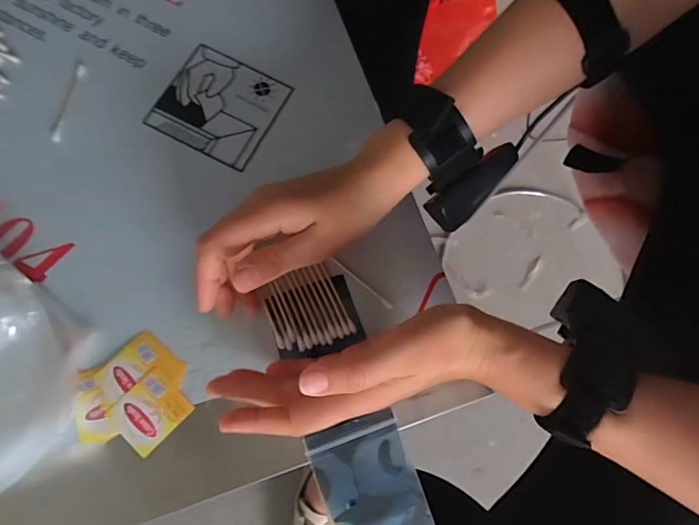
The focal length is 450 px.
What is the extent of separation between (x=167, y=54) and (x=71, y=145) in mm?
111

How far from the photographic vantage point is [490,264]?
81.3cm

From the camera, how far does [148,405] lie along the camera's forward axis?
0.297m

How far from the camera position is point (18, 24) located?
382 millimetres

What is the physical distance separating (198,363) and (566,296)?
25.3 cm

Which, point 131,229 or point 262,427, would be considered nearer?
point 262,427

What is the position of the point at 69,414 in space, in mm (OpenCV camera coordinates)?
(-178, 97, 286)

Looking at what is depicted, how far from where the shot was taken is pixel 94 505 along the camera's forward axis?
0.286 meters

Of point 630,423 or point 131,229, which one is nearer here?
point 630,423

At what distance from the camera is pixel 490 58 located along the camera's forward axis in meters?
0.273

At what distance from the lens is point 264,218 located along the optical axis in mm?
261

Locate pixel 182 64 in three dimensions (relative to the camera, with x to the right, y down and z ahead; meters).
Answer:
(-0.141, -0.168, 0.380)

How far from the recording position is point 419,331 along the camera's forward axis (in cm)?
23.7

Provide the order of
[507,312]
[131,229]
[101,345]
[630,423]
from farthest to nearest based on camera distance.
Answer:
[507,312] → [131,229] → [101,345] → [630,423]

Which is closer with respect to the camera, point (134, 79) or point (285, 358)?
point (285, 358)

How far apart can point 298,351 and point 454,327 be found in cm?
11.8

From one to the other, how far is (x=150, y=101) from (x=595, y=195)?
390 mm

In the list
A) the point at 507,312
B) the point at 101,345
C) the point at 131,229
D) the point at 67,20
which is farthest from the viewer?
the point at 507,312

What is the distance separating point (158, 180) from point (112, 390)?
0.520 ft

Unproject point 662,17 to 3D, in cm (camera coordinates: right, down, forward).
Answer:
(17.9, -14.1, 25.8)

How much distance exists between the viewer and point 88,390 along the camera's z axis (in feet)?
0.975

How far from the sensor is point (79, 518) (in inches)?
11.19

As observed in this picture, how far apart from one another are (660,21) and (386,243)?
215 millimetres
